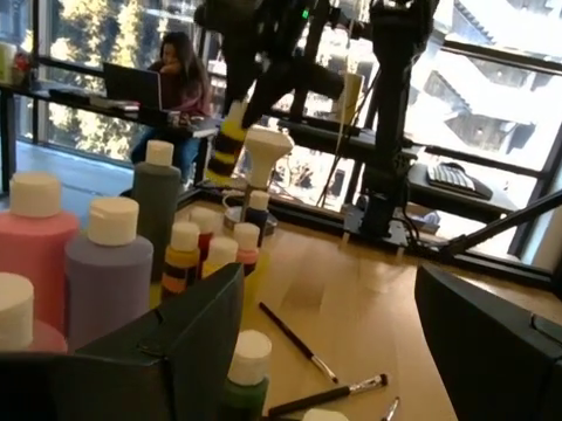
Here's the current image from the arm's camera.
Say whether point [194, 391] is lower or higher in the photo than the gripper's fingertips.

lower

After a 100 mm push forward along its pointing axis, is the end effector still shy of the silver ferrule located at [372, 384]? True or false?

true

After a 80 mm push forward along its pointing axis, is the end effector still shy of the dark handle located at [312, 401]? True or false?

true

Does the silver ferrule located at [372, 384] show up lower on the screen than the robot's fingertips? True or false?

true

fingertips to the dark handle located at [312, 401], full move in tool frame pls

right by 5 mm, down by 208 mm, forward by 154 mm

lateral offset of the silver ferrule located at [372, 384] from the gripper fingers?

right by 65 mm

